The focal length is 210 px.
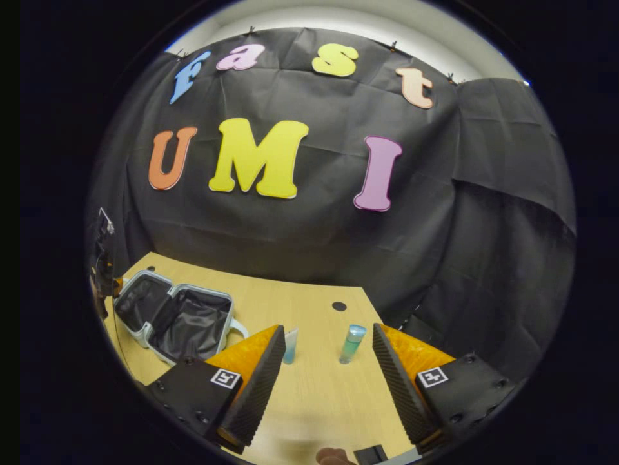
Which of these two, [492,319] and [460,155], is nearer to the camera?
[492,319]

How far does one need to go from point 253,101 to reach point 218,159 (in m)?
0.30

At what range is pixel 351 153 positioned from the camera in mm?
720

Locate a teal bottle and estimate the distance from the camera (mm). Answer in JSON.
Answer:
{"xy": [353, 344], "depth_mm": 419}

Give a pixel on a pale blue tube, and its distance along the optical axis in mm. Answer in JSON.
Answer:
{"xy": [291, 345], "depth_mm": 405}

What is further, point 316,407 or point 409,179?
point 409,179

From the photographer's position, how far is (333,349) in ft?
1.69

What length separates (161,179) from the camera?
2.449 ft

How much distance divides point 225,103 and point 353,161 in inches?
23.96

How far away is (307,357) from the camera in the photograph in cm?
47.3

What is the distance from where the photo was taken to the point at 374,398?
33.6cm

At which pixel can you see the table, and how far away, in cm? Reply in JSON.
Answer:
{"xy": [316, 388], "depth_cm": 36.8}

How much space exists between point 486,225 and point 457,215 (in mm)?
171

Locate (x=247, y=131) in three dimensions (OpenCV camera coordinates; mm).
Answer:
(-241, -439, 700)

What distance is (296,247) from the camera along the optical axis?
2.691 feet

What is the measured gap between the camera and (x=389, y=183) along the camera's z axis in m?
0.76

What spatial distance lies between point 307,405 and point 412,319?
3.060ft

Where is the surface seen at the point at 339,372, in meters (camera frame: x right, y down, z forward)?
(0.071, 0.406, 0.429)

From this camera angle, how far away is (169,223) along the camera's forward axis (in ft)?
2.60

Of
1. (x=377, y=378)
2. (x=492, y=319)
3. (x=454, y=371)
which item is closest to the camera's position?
(x=454, y=371)
